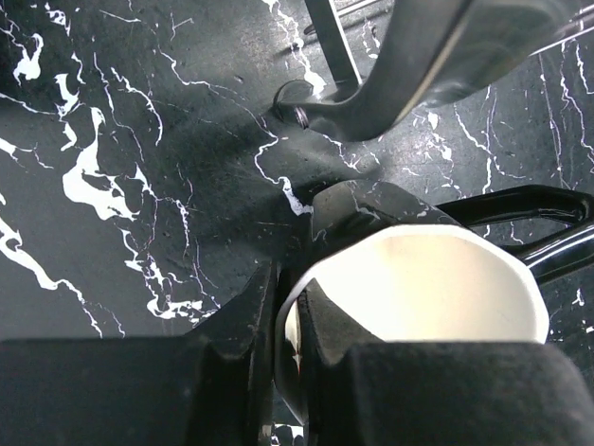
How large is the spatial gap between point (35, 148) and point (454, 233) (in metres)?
0.191

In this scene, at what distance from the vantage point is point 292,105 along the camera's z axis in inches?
7.63

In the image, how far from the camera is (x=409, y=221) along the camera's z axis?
0.364ft

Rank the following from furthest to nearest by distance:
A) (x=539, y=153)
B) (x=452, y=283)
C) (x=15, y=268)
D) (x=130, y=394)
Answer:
(x=539, y=153), (x=15, y=268), (x=452, y=283), (x=130, y=394)

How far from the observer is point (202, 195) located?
0.200 m

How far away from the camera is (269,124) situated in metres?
0.195

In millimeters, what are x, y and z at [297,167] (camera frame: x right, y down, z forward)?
(0, -31, 205)

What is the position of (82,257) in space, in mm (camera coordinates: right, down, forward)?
(-117, 19, 199)

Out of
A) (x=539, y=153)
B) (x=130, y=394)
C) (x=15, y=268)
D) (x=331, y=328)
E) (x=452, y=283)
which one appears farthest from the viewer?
(x=539, y=153)

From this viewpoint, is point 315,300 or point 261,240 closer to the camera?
point 315,300

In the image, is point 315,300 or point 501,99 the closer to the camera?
point 315,300

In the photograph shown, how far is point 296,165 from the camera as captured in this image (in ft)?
0.670

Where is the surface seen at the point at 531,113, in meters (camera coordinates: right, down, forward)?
(0.139, -0.065, 0.220)

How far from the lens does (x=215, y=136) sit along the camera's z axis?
192 millimetres

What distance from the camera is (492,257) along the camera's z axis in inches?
4.28

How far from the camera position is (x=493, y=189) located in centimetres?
23.1

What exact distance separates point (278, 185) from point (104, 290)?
115mm

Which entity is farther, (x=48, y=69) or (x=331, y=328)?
(x=48, y=69)

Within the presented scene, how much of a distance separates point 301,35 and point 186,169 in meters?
0.089

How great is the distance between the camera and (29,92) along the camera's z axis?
0.558 ft

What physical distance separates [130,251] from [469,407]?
0.666 feet

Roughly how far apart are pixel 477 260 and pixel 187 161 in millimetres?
144

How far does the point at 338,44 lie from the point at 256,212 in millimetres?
98
